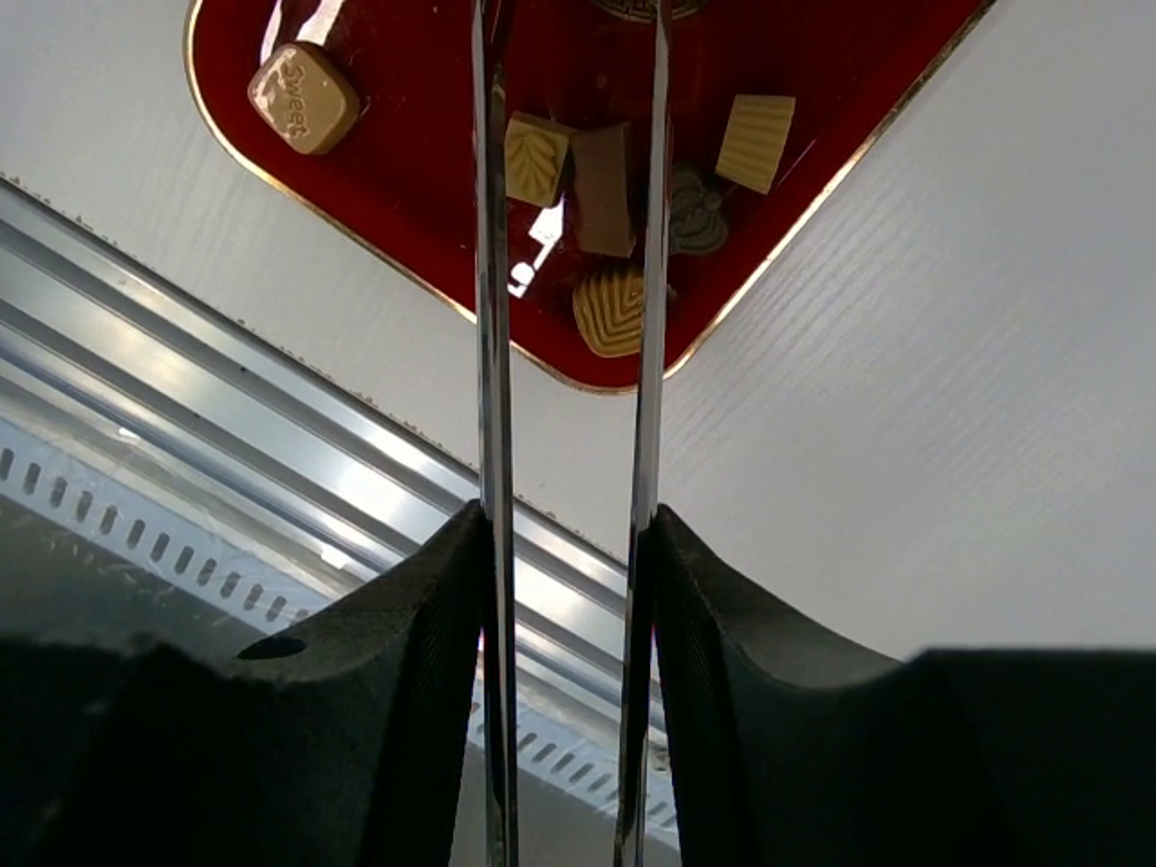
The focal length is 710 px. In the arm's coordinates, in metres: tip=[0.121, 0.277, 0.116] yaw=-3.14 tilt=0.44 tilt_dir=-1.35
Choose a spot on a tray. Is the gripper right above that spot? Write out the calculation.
Tray: pixel (853, 58)
Going straight down, the gripper lands at: (598, 375)
Offset right in the picture ≈ 0.068 m
Offset up in the picture ≈ 0.091 m
Picture right, in the arm's axes = (cos(yaw), sin(yaw)) = (cos(-3.14), sin(-3.14)) = (-1.000, -0.002)
Picture up, in the arm's axes = (-sin(yaw), cos(yaw)) = (0.002, -1.000)
Move = offset right · picture right + offset up · picture up = 0.068 · (-1.000, -0.002) + 0.091 · (0.002, -1.000) = (-0.068, -0.091) m
Goal = tip + move = (0.121, 0.277) + (-0.068, -0.091) = (0.053, 0.186) m
Distance to move = √((-0.068)² + (-0.091)²) = 0.114 m
Lined up (within 0.02 m)? 0.114 ≥ 0.02, so no
